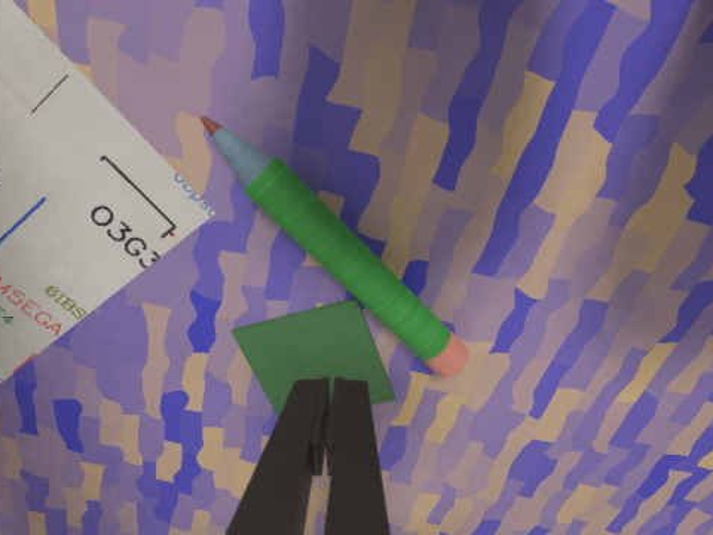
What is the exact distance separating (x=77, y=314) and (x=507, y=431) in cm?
18.9

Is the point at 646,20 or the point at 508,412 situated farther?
the point at 508,412

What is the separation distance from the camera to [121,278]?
0.589ft

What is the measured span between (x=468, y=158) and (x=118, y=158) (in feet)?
0.383

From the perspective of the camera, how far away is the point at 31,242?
0.573 ft

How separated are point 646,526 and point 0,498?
336 mm

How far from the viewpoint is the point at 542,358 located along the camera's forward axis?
185mm

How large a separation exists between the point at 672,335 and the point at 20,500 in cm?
32.1

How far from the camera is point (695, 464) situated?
20.9 cm

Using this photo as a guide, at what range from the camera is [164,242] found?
171 mm

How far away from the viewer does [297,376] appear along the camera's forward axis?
0.195 meters

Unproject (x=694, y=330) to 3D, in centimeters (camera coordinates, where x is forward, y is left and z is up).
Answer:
(17.5, -13.5, -2.5)

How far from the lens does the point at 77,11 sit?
13.8cm

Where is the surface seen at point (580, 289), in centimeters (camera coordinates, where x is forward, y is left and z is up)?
(16.9, -8.5, -0.8)

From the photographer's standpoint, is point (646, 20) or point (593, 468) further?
point (593, 468)

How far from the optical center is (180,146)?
15.4cm
